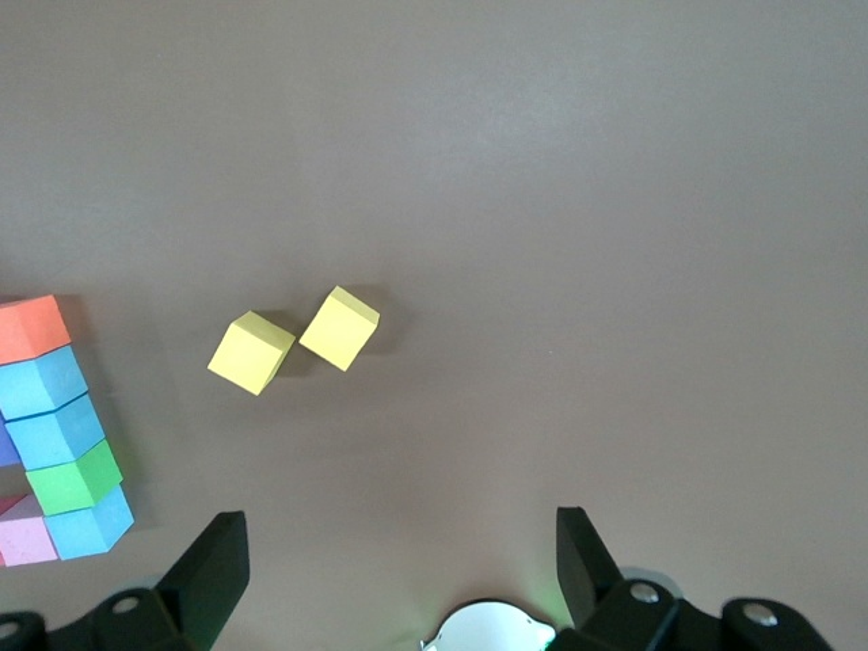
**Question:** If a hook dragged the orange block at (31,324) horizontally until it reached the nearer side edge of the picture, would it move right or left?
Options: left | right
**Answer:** left

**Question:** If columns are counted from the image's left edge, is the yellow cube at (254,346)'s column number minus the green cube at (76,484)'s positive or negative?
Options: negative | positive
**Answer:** positive

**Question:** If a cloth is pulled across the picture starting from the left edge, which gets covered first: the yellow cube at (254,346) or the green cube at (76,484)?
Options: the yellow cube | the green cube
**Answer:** the green cube

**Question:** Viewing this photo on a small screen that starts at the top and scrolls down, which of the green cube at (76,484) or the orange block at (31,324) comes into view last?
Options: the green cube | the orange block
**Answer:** the green cube

